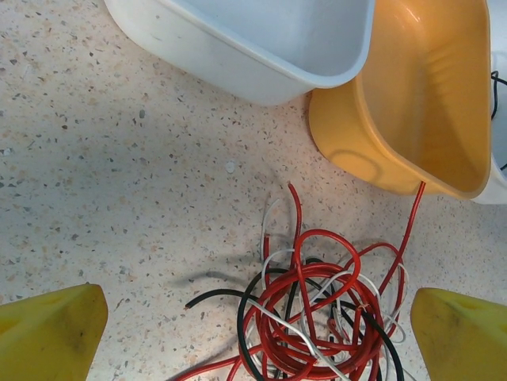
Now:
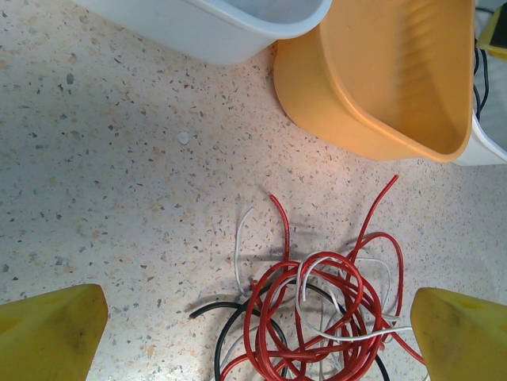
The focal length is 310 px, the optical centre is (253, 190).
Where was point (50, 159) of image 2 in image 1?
[121, 180]
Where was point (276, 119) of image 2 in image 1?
[309, 154]
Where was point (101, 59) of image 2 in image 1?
[167, 98]
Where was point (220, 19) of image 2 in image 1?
[276, 71]
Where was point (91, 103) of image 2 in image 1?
[157, 135]
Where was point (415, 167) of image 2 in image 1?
[435, 203]
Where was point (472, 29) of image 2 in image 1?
[489, 79]
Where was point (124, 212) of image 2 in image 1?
[178, 230]
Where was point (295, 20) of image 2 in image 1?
[336, 72]
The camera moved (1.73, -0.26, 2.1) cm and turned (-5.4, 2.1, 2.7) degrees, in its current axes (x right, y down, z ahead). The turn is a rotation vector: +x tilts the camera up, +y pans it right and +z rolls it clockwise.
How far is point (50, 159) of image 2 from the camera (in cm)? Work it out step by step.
In image 1: (121, 180)
Lens distortion: small
Corrected for the turn = (121, 180) rotated by (5.4, -2.1, -2.7) degrees = (105, 157)
Shift in x = 105 − 50 = 55 px
Pixels from centre = 105 − 253 = -148 px
Depth = (focal length × move right − pixels from centre × move ahead) ÷ shift = (310 × 1.73 − (-148) × 2.1) ÷ 55 = (536.3 − (-310.8)) ÷ 55 = 847.1 ÷ 55 = 15.4 cm
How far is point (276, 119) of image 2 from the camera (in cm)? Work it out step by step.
In image 1: (309, 154)
Lens distortion: small
Corrected for the turn = (309, 154) rotated by (5.4, -2.1, -2.7) degrees = (296, 122)
Shift in x = 296 − 276 = 20 px
Pixels from centre = 296 − 253 = 43 px
Depth = (focal length × move right − pixels from centre × move ahead) ÷ shift = (310 × 1.73 − 43 × 2.1) ÷ 20 = (536.3 − 90.3) ÷ 20 = 446 ÷ 20 = 22.3 cm
